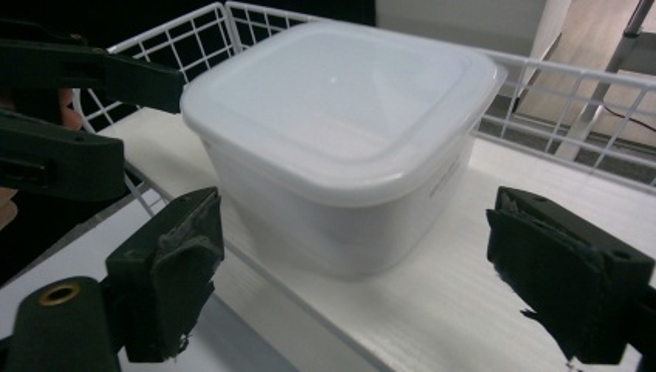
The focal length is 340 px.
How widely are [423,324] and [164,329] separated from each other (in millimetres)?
102

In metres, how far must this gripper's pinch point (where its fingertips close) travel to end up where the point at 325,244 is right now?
0.04

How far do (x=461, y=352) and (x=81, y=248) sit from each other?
50.0cm

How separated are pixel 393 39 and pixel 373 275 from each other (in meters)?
0.13

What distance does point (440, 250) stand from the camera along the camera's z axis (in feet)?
0.52

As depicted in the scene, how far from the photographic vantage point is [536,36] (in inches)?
53.87

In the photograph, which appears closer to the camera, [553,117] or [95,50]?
[95,50]

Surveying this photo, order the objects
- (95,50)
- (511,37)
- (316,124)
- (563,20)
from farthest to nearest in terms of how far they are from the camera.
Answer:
(563,20) → (511,37) → (95,50) → (316,124)

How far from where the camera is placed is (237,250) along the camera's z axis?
0.17m

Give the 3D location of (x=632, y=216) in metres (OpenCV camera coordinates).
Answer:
(0.149, 0.015, 0.163)

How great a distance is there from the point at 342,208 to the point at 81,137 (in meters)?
0.09

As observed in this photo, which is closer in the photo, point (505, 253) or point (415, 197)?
point (505, 253)

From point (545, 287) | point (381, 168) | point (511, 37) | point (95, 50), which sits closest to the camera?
point (545, 287)

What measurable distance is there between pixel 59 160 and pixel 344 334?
0.387 ft

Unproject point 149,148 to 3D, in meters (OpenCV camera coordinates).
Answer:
(-0.129, -0.027, 0.242)

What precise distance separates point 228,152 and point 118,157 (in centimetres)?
4.1

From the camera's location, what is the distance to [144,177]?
0.22 metres

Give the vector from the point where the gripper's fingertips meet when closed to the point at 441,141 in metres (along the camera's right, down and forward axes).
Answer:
(0.034, -0.023, 0.012)

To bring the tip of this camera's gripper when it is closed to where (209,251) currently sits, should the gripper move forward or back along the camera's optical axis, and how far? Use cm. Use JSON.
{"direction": "back", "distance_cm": 2.5}

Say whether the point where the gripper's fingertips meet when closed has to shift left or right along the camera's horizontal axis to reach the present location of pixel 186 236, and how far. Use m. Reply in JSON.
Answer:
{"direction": "left", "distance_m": 0.041}

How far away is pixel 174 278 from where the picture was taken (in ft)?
0.23

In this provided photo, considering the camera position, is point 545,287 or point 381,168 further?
point 381,168

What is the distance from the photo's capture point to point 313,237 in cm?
15.1

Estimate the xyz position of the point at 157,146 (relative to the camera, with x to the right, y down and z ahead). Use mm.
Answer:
(-123, -28, 243)

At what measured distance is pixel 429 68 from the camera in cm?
16.2

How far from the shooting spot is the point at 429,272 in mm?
151

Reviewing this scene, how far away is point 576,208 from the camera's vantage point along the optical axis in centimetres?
17.0
